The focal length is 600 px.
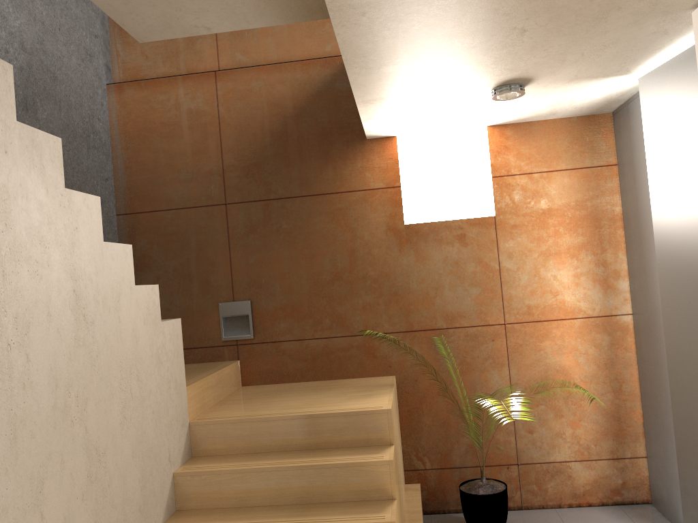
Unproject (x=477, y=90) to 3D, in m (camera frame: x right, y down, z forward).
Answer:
(0.68, -0.90, 3.18)

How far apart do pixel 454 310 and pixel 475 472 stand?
1.07m

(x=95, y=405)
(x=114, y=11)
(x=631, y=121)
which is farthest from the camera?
(x=631, y=121)

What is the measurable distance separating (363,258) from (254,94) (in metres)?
1.36

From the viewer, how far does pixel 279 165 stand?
13.6 ft

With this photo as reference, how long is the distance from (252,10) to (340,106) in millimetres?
1454

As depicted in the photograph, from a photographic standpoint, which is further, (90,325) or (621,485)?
(621,485)

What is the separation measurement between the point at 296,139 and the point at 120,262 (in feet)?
6.19

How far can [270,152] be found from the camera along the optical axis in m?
4.15

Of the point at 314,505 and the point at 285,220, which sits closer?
the point at 314,505

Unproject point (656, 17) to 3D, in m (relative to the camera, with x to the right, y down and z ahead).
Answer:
(1.23, -0.97, 2.41)

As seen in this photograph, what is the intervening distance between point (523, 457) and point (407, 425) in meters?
0.78

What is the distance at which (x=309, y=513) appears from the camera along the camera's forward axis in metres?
2.70

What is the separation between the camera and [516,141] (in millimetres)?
3986

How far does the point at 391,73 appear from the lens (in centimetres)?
281

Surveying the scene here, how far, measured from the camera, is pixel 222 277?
4.16 metres

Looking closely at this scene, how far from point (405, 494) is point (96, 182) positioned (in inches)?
113

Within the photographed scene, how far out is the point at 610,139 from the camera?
3928mm

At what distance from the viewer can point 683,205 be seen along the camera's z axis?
112 inches

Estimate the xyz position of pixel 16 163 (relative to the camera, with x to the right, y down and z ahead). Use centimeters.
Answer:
(-105, -31, 191)

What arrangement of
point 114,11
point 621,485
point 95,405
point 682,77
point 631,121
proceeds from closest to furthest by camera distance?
point 95,405 → point 114,11 → point 682,77 → point 631,121 → point 621,485

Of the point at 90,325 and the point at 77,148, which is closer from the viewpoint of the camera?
the point at 90,325

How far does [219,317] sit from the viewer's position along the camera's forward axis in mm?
4154
